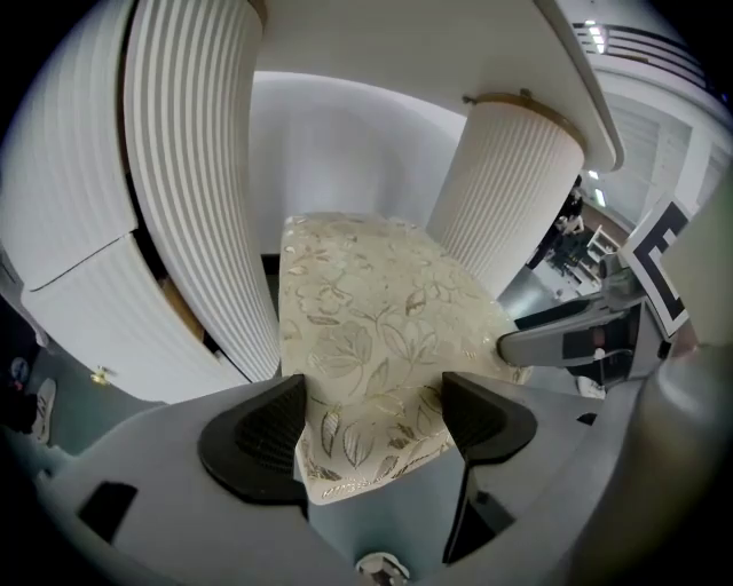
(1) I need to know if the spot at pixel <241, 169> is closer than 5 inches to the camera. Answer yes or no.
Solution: no
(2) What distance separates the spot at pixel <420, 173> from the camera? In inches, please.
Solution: 23.3 inches
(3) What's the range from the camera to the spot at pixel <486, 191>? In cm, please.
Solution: 26.7 centimeters
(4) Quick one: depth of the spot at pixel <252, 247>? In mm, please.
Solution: 247 millimeters
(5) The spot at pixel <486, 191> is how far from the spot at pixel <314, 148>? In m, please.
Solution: 0.502 meters
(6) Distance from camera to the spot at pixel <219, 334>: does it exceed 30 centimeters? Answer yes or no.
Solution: no
